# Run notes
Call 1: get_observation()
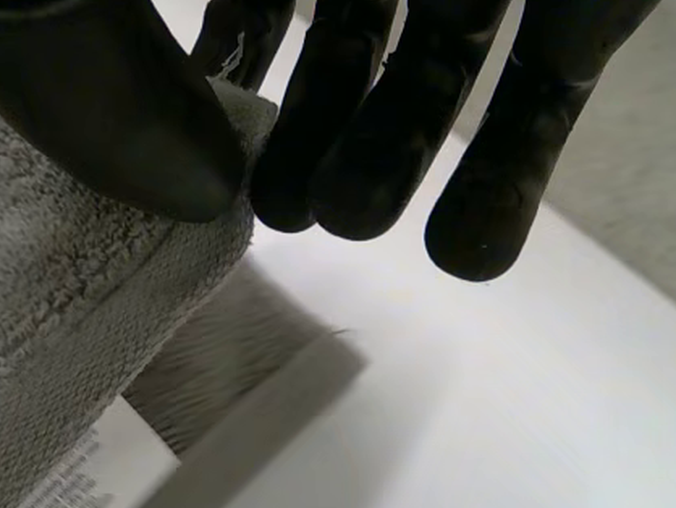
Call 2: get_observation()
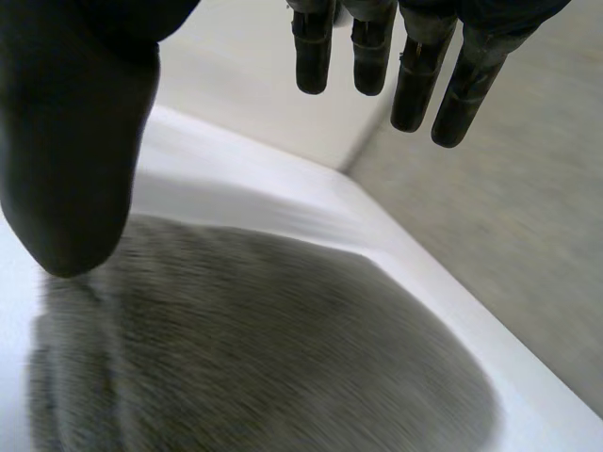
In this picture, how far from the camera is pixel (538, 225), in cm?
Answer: 58.4 centimeters.
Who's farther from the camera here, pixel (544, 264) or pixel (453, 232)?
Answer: Pixel (453, 232) sits farther back.
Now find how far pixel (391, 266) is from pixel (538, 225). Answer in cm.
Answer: ~25.2 centimeters
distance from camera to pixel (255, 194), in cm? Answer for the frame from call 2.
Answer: Estimated at 51.2 centimeters.
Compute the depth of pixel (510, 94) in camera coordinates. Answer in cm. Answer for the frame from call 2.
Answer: Looks like 64.8 centimeters.
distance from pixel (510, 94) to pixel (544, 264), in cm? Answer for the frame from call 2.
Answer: About 30.1 centimeters apart.
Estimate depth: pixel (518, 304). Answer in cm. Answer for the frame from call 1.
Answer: Its depth is about 43.4 centimeters.
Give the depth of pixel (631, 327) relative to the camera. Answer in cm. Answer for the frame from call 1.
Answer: About 48.2 centimeters.
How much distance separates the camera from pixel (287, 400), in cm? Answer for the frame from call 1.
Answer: 31.0 centimeters.
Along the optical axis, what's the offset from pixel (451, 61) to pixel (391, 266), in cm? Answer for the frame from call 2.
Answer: Something like -19.2 centimeters.
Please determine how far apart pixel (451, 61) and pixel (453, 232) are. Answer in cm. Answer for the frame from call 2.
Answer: They're about 34.8 centimeters apart.
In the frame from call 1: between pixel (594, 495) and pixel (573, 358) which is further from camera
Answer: Probably pixel (573, 358).
